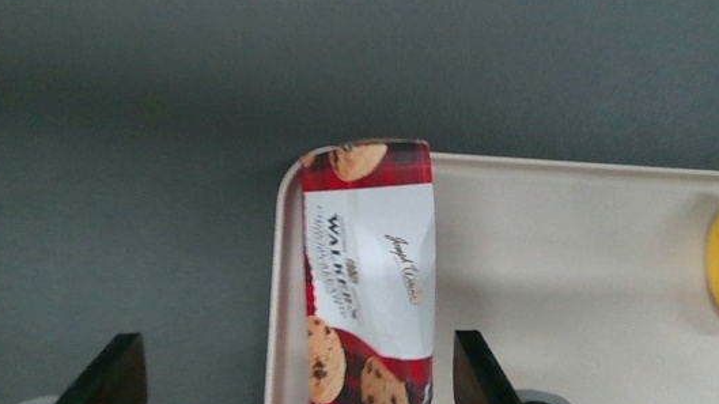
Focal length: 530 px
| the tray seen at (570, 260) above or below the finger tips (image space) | Above |
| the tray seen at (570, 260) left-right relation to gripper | Right |
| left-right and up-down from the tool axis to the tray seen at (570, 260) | Right by 0.158 m, down by 0.033 m |
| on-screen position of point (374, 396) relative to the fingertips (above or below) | Below |
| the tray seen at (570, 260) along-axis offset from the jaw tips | 0.156 m |
